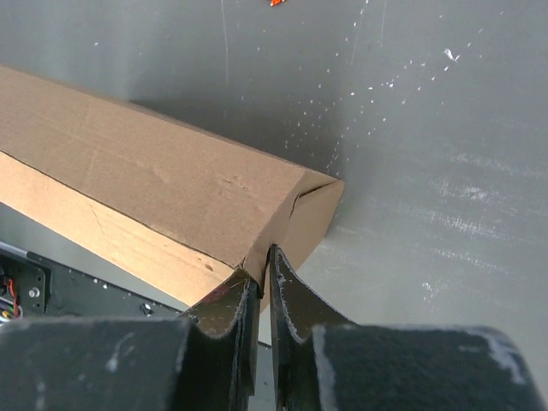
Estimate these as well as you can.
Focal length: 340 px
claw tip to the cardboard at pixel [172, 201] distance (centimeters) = 5.0
